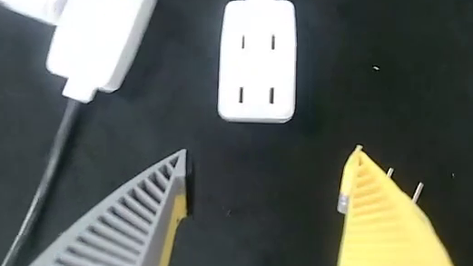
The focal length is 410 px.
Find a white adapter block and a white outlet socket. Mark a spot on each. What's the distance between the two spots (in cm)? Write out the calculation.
White adapter block: pixel (99, 32), depth ~ 16.7 cm
White outlet socket: pixel (257, 58), depth ~ 16.3 cm
Offset in the image plane ~ 6.4 cm
Depth offset = 16.7 - 16.3 = 0.4 cm
Straight-line distance = sqrt(offset in the image plane**2 + depth offset**2) = sqrt(6.4**2 + 0.4**2) = 6.4 cm
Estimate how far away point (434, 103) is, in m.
0.175
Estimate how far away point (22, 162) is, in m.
0.181
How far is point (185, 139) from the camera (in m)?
0.178
